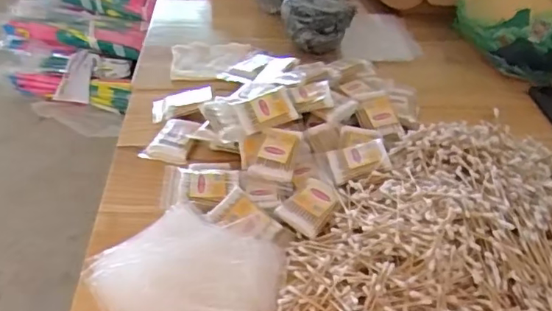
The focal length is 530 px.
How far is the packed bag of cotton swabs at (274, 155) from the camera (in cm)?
67.3
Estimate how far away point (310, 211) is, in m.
0.612
